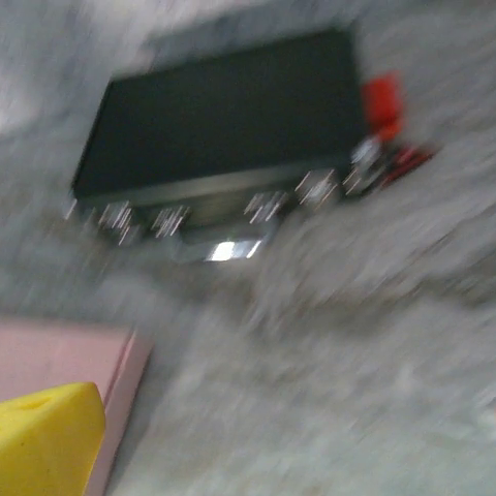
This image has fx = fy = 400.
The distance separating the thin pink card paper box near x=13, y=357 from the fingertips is 34.6cm.
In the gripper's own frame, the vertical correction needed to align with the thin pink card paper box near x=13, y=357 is 15.4cm down.
